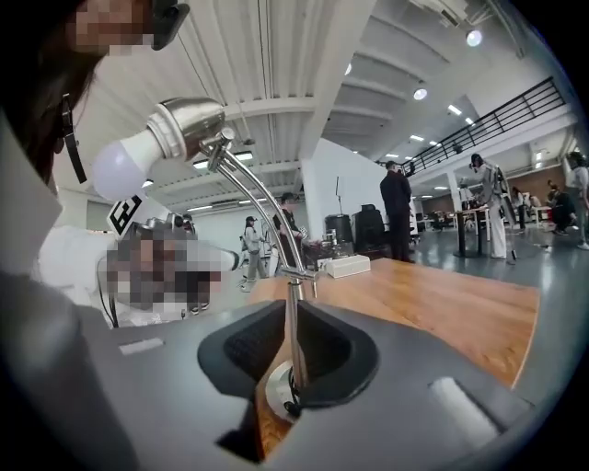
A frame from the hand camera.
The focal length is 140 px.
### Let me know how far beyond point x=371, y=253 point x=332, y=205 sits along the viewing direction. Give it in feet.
Approx. 1.8 ft

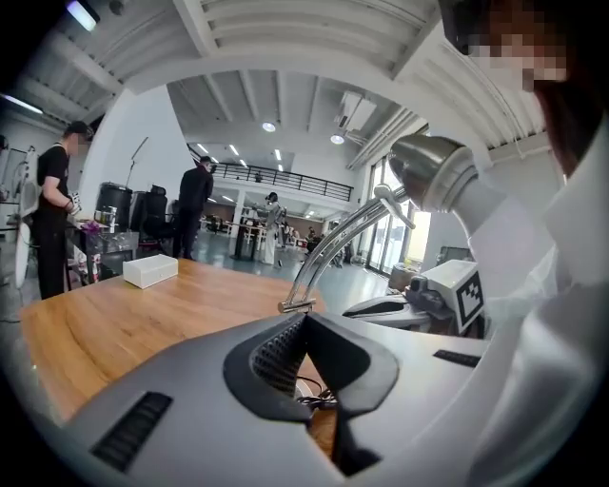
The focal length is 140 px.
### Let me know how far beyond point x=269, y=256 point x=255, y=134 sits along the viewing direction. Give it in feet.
Approx. 8.2 ft

